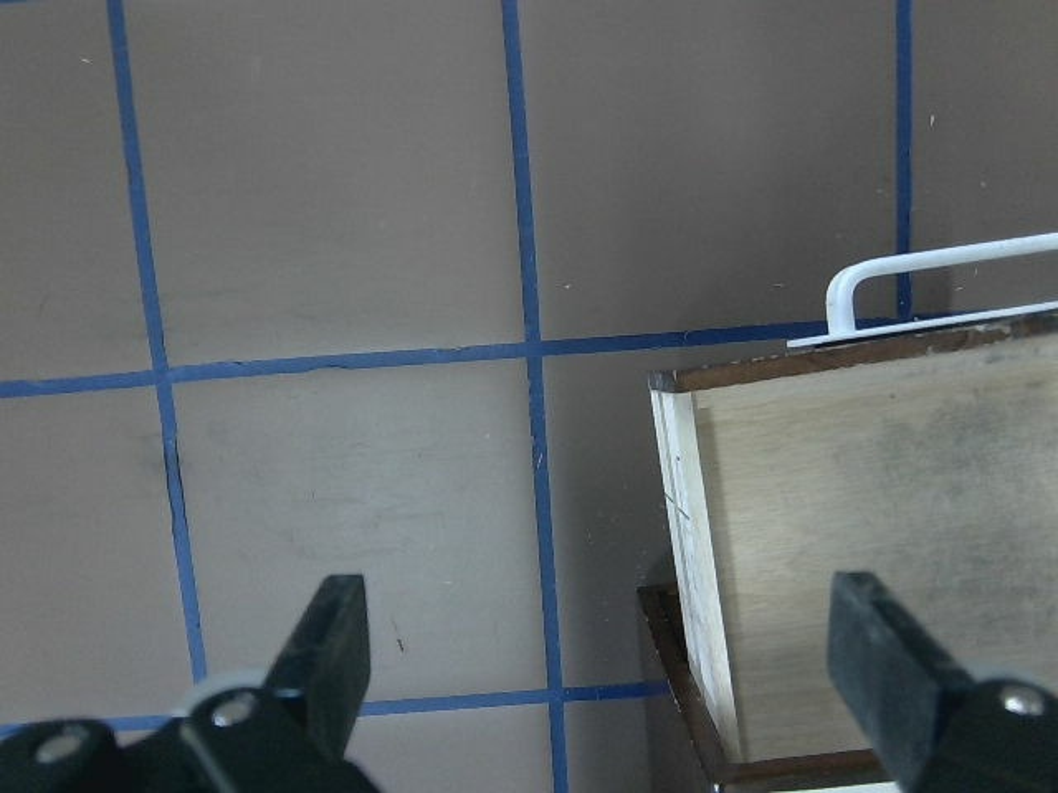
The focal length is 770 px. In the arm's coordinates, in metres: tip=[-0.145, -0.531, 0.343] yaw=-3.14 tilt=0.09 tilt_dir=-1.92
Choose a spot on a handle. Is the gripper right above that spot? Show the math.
Handle: pixel (982, 251)
Going straight down, the gripper lands at: (554, 392)
Error right in the image: about 0.192 m
Error up in the image: about 0.078 m
Image right, in the arm's axes = (cos(yaw), sin(yaw)) = (cos(-3.14), sin(-3.14)) = (-1.000, -0.002)
Image up, in the arm's axes = (-sin(yaw), cos(yaw)) = (0.002, -1.000)
Move = error right * image right + error up * image up = 0.192 * (-1.000, -0.002) + 0.078 * (0.002, -1.000) = (-0.192, -0.078) m
New position = tip + move = (-0.145, -0.531) + (-0.192, -0.078) = (-0.337, -0.609) m
Length of the move = sqrt((-0.192)^2 + (-0.078)^2) = 0.207 m
Lined up (within 0.02 m)? 0.207 >= 0.02, so no
